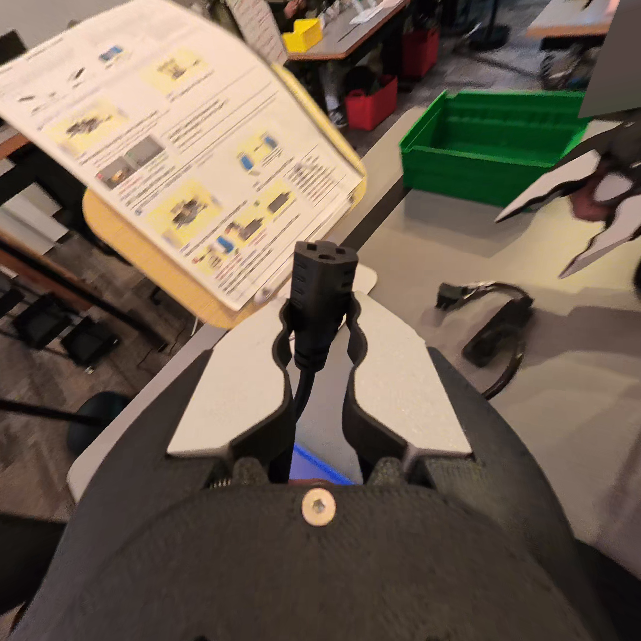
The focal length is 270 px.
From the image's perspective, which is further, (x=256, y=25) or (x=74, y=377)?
(x=74, y=377)

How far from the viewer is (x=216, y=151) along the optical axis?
0.349 metres

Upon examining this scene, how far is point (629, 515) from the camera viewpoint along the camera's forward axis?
0.298 meters

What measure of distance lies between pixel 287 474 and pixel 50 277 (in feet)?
5.968

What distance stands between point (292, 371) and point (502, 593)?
1.480 ft

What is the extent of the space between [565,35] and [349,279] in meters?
1.974

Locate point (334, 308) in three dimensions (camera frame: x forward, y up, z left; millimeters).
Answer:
(123, 6, -6)

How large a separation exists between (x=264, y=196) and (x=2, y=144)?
119.2 centimetres

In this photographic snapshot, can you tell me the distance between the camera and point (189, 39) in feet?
1.188

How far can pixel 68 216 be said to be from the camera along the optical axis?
1443 mm

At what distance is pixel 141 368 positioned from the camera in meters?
1.828

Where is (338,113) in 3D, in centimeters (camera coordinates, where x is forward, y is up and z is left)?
(275.3, 212.1, -17.9)

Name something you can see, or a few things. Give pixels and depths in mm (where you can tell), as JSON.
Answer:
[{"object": "power cord", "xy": [324, 277]}, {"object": "grey table", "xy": [451, 236], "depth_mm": 540}]

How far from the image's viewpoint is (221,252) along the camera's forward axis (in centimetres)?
34.7

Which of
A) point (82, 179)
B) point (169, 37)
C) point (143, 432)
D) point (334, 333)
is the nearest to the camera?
point (143, 432)

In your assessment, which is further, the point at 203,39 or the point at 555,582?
the point at 203,39

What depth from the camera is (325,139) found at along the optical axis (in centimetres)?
40.6

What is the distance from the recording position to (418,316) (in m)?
0.475
